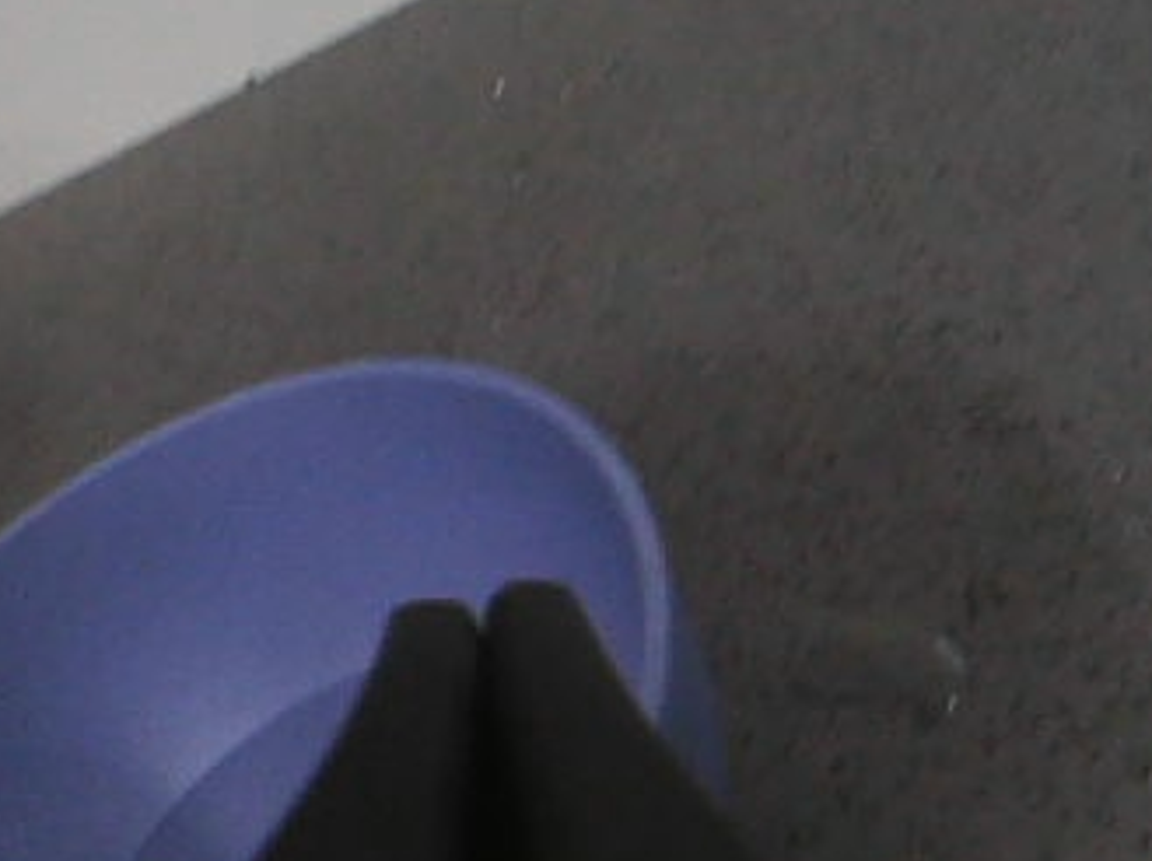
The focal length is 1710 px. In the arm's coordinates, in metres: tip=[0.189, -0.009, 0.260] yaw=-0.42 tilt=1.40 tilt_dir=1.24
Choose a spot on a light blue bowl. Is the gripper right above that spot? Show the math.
Light blue bowl: pixel (159, 708)
Where the gripper would land: below the picture
Error right in the picture: about -0.116 m
Error up in the picture: about 0.135 m
Picture right, in the arm's axes = (cos(yaw), sin(yaw)) = (cos(-0.42), sin(-0.42)) = (0.913, -0.408)
Picture up, in the arm's axes = (-sin(yaw), cos(yaw)) = (0.408, 0.913)
Move = error right * picture right + error up * picture up = -0.116 * (0.913, -0.408) + 0.135 * (0.408, 0.913) = (-0.051, 0.171) m
Target = tip + move = (0.189, -0.009) + (-0.051, 0.171) = (0.138, 0.162) m
Distance to move = sqrt((-0.051)^2 + 0.171^2) = 0.178 m
Lined up (within 0.02 m)? 0.178 >= 0.02, so no
